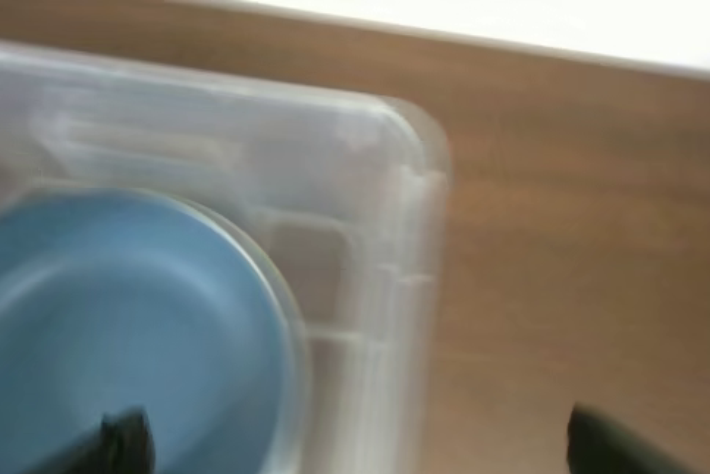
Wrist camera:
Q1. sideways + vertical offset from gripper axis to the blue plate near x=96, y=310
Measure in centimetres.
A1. The in-plane displacement from the gripper axis to the blue plate near x=96, y=310 amounts to 15.3cm to the left and 7.4cm down.

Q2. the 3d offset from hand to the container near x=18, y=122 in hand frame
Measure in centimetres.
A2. To get to the container near x=18, y=122: 17.3cm to the left, 3.5cm up and 18.1cm forward.

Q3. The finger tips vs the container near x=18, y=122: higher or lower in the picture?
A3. In the picture, the finger tips appear lower than the container near x=18, y=122.

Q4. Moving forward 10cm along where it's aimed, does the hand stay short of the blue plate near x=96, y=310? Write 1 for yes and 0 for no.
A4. 1

